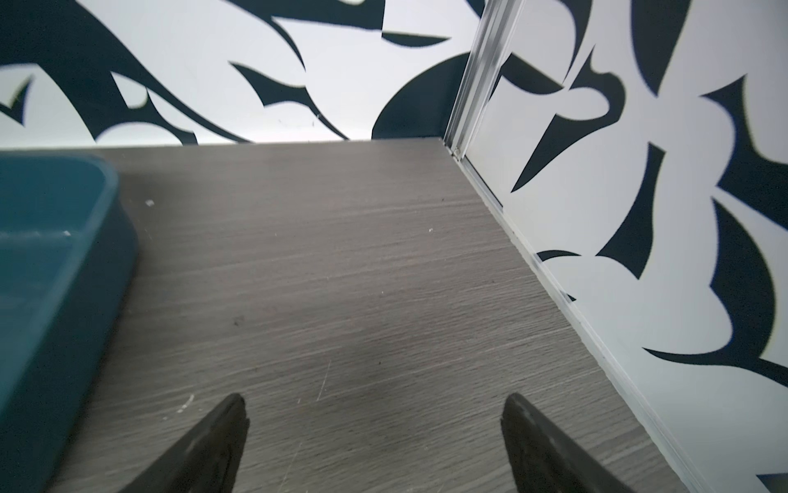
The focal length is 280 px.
gripper approach offset of the teal storage box located at (67, 230)	0.158 m
gripper lateral delta to the teal storage box located at (67, 230)	0.276 m left
